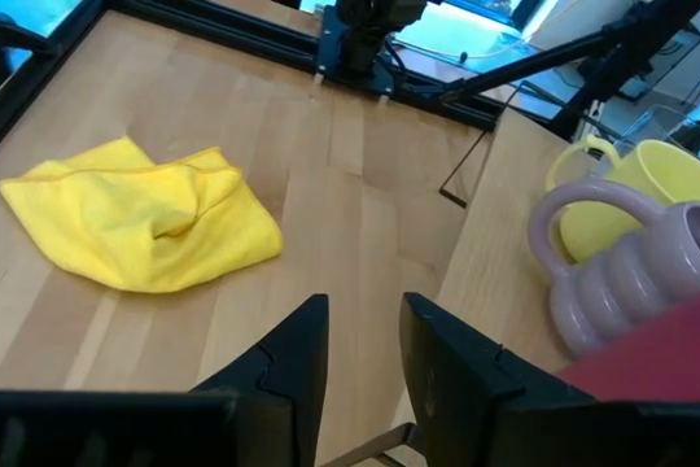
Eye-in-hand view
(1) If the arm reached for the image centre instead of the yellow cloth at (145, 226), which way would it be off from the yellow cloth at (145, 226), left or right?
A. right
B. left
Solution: A
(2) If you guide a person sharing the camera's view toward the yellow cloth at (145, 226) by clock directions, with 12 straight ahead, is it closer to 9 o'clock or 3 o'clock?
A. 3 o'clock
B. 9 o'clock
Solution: B
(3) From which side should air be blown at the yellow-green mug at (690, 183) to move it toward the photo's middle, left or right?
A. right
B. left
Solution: A
